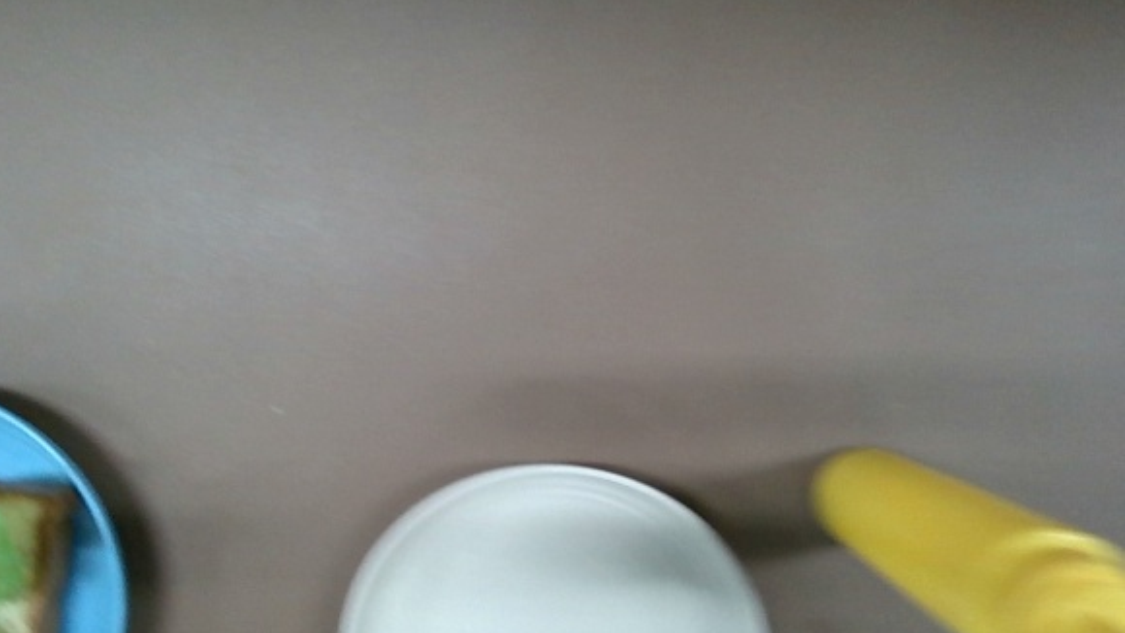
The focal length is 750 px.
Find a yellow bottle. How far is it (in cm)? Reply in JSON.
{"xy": [970, 569], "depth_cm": 23.4}
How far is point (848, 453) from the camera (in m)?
0.35
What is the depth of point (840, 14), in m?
0.33
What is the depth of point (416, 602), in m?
0.35
